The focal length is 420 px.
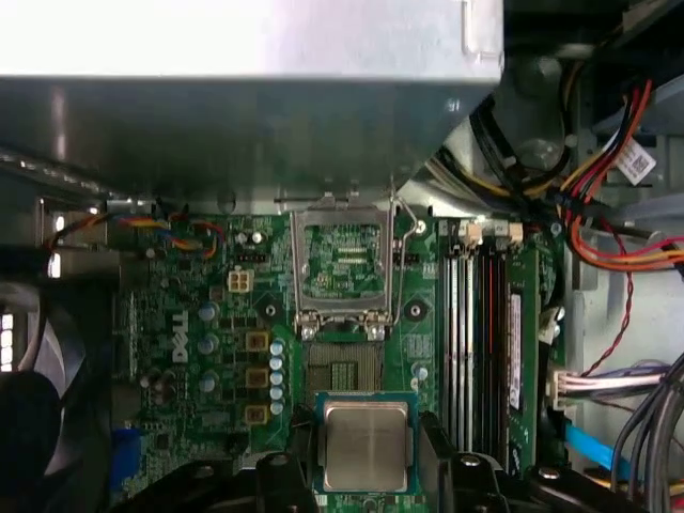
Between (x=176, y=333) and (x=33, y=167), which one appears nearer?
(x=33, y=167)

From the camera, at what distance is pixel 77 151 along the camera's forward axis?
0.131m

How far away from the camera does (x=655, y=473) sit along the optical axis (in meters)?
0.161

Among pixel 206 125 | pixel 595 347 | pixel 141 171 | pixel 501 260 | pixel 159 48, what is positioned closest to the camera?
pixel 159 48

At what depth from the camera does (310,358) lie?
0.218m

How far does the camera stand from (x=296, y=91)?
0.086 meters

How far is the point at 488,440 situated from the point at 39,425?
0.196m

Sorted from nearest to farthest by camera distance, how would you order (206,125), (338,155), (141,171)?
(206,125)
(338,155)
(141,171)

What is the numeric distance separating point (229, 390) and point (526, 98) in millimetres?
228

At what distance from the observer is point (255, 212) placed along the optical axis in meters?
0.227

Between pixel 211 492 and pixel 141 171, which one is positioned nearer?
pixel 211 492

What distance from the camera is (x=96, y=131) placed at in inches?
4.39

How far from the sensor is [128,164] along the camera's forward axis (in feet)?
0.485

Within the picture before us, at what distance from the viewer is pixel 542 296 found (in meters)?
0.224

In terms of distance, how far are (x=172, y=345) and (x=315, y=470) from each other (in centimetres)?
10.9

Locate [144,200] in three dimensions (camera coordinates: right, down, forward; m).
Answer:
(-0.105, -0.033, 0.223)

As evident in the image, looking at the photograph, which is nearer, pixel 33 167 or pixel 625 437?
pixel 33 167

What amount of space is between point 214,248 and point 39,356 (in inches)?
3.56

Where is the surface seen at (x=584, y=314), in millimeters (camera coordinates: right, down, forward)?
(138, 30, 240)

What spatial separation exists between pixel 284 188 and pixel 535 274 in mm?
118

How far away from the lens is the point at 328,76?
0.262ft

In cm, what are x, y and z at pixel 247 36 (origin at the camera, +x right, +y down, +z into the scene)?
(-1.8, -4.2, 7.9)

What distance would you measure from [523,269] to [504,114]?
0.095 meters
